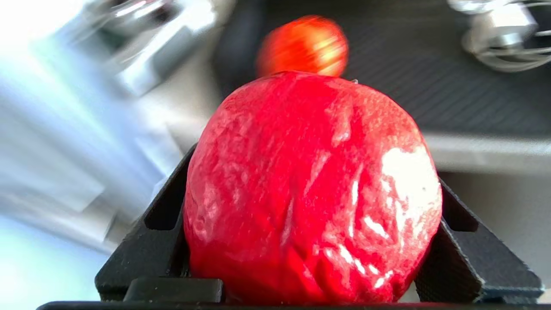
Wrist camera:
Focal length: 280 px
[request] Check if point x=311, y=26 is closer to camera than point x=132, y=178. Reply YES or NO.
[reply] YES
[request] The orange-red round fruit at x=304, y=45 — depth? A rough figure will do.
[reply] around 266 mm
[request] how far is the orange-red round fruit at x=304, y=45 from point x=516, y=35 in real life
A rough figure will do.
[reply] around 240 mm
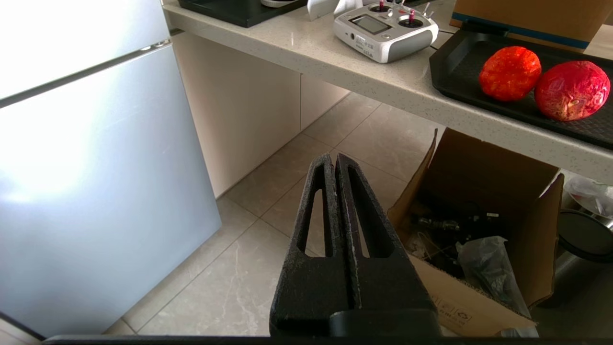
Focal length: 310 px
[request] Check if point x=299, y=83 is closer to camera than the black tray at x=460, y=57. Reply YES or NO.
[reply] NO
[request] Point x=72, y=63 — depth? A rough figure will do.
[reply] around 604 mm
[request] how far is point x=72, y=63 from the black tray at x=460, y=57 in real life
A rough figure will do.
[reply] around 751 mm
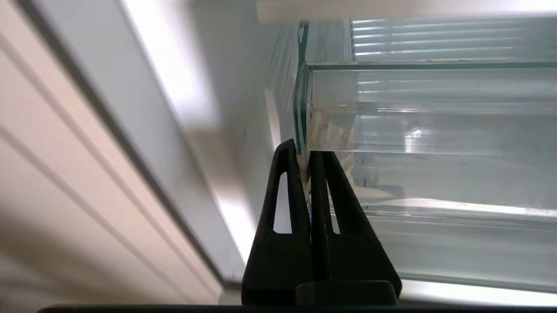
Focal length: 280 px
[request] Check if point x=151, y=208 is closer to camera than point x=166, y=260. Reply YES or NO.
[reply] YES
[request] Point x=81, y=167 — depth? A rough figure will do.
[reply] around 184 mm
[request] how far is point x=166, y=260 from point x=151, y=208 in real life
A rough figure will do.
[reply] around 110 mm
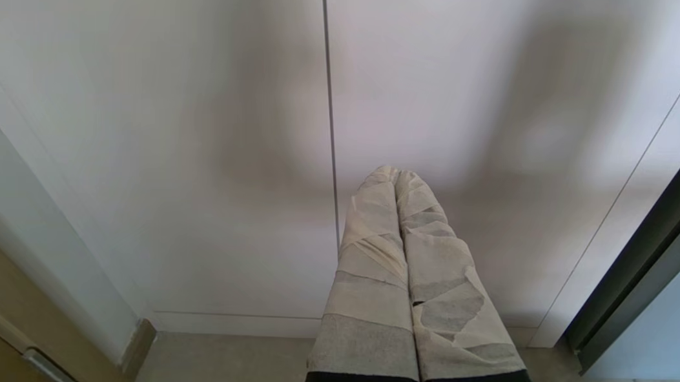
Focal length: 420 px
[request] Check if the tiled floor at x=228, y=370 is closer to camera than point x=601, y=239. Reply YES or NO.
[reply] NO
[request] Point x=67, y=80 — depth? A rough figure will do.
[reply] around 587 mm
[request] how far is point x=391, y=69 from the tiled floor at x=228, y=370 in real life
A rough figure will do.
[reply] around 848 mm
